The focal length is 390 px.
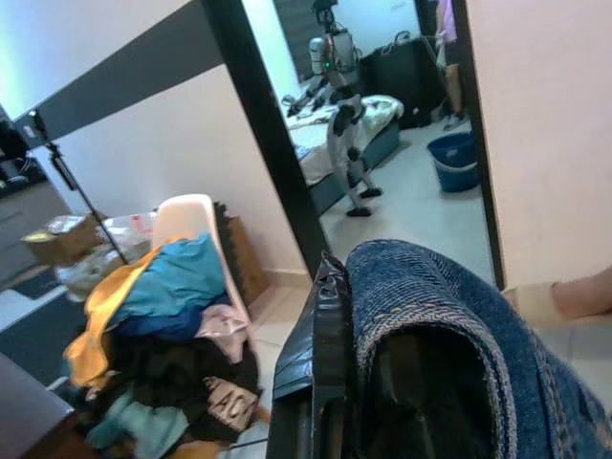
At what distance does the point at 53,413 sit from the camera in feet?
1.463

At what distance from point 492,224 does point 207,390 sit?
85.6cm

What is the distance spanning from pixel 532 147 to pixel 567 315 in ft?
1.302

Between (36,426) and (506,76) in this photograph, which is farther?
(506,76)

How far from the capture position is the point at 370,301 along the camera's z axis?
0.235 feet

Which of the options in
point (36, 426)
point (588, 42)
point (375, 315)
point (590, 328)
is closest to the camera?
point (375, 315)

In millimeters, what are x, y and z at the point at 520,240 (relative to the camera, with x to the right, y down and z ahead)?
(582, 36, 1064)

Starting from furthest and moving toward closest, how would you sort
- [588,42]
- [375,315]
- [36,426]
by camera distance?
[588,42]
[36,426]
[375,315]

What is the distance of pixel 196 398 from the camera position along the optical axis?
2.296 ft

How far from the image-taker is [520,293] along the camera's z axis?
918mm

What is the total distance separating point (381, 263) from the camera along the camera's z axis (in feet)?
0.287

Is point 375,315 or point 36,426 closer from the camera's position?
point 375,315

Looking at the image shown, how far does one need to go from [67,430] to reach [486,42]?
1036 mm

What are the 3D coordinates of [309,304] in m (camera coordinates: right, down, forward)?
(0.000, 0.018, 0.094)

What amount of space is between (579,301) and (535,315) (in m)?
0.094

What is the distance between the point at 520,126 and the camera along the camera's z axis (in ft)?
3.036

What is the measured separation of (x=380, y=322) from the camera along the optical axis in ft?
0.208

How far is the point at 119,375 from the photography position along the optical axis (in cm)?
71.3

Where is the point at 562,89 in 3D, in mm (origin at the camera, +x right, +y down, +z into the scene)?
(556, -302, 847)

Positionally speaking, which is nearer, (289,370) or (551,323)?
(289,370)

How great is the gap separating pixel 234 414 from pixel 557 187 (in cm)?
89.5

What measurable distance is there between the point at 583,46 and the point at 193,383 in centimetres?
101.4

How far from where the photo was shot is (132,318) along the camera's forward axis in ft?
2.397
